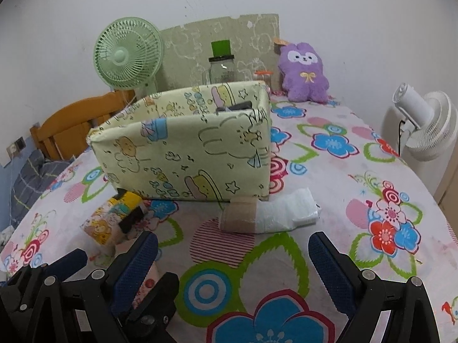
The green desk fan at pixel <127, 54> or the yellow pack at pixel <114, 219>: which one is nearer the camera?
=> yellow pack
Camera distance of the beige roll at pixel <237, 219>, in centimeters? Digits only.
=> 16.8
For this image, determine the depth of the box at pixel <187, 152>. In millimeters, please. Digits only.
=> 169
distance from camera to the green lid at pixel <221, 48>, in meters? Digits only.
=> 0.430
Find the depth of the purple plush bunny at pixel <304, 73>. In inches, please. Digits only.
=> 17.5
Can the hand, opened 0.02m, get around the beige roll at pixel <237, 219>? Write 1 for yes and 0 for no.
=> 0
